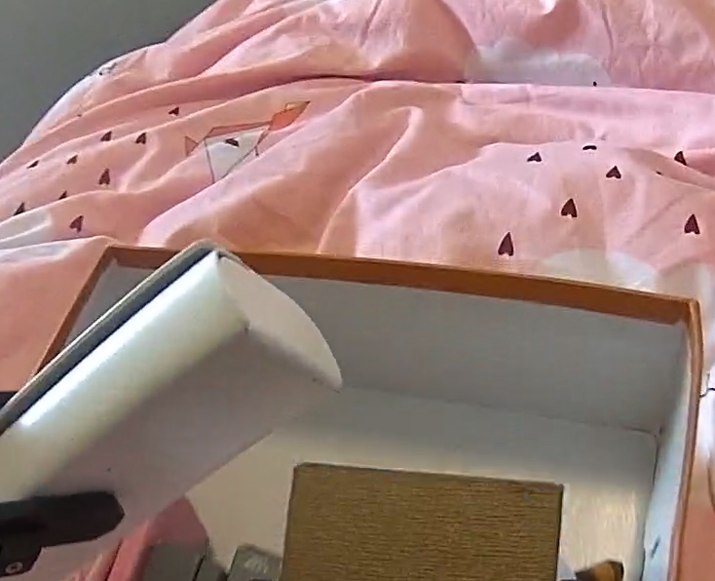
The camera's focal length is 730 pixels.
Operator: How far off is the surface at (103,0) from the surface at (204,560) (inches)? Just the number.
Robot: 69.3
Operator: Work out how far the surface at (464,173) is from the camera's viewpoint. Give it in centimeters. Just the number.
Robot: 50.1
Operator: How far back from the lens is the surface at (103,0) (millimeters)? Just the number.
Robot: 1710
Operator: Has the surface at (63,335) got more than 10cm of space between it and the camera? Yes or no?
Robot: yes
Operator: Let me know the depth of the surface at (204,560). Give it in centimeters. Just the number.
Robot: 30.7
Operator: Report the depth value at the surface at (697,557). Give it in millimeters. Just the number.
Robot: 316
